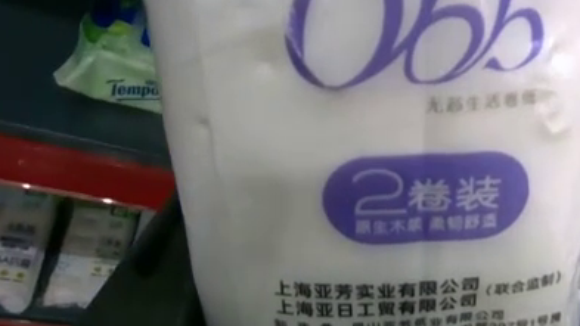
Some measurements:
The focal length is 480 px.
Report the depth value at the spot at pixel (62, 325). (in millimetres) 694 millimetres
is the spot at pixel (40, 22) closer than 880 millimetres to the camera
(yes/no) yes
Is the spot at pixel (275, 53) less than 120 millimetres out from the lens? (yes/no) yes
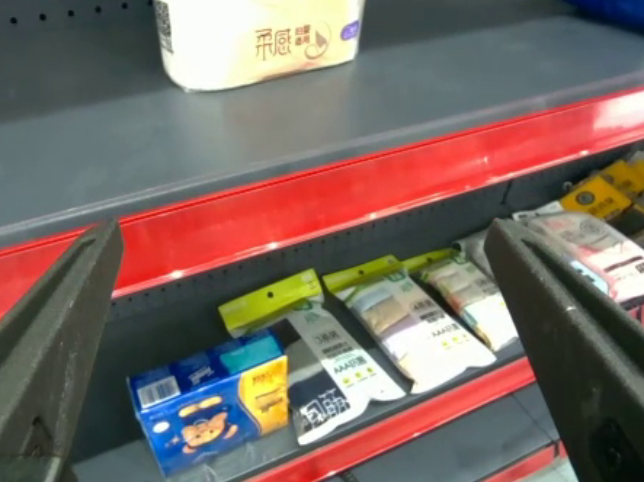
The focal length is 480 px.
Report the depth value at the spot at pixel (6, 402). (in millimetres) 66 millimetres
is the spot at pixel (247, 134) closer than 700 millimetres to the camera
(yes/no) yes
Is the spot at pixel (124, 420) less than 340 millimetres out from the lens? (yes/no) no
